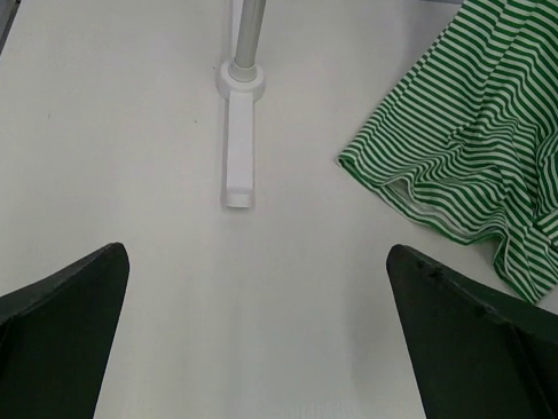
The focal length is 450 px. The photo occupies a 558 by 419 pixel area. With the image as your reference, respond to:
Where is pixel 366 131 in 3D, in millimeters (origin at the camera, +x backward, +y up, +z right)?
(-549, 96, 107)

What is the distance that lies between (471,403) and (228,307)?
1.172 feet

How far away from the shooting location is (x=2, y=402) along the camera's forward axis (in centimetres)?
7.9

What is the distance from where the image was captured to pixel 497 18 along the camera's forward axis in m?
0.505

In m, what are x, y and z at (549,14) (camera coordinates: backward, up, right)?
(-0.497, 0.218, 0.302)

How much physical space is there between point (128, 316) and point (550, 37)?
55.0 centimetres

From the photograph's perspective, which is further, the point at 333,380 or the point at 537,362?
the point at 333,380

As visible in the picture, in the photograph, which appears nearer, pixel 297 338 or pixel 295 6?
pixel 297 338

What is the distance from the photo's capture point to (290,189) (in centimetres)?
51.2

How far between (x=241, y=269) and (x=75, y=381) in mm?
351

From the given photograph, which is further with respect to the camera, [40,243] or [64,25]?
[64,25]

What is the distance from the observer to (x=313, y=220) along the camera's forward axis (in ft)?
1.632

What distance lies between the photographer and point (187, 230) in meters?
0.469

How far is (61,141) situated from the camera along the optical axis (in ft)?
1.630

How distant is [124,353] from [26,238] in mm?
155

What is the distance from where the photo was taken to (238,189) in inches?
18.83

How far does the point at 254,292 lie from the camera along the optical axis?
1.475 ft

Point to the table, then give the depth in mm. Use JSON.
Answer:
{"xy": [346, 220], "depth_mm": 504}
